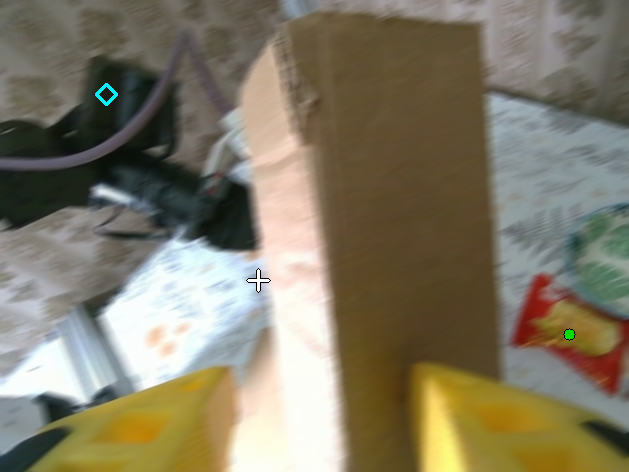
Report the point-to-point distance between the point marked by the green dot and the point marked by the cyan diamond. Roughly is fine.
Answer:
Approx. 19 inches.
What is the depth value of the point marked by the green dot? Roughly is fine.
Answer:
Approx. 15 inches.
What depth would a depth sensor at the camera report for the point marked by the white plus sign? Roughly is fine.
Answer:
Approx. 24 inches.
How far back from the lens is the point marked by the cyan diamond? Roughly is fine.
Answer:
Approx. 12 inches.
